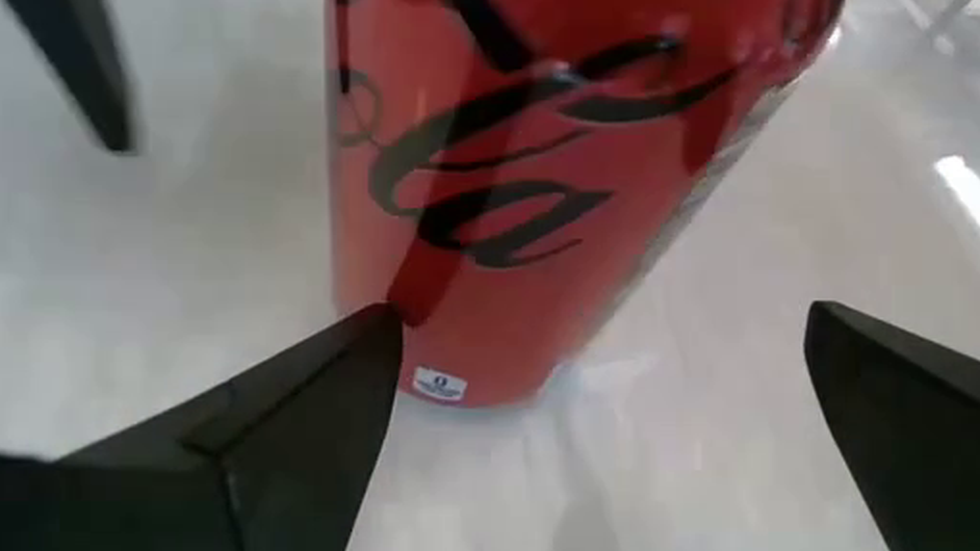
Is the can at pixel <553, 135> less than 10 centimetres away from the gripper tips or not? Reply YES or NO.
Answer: YES
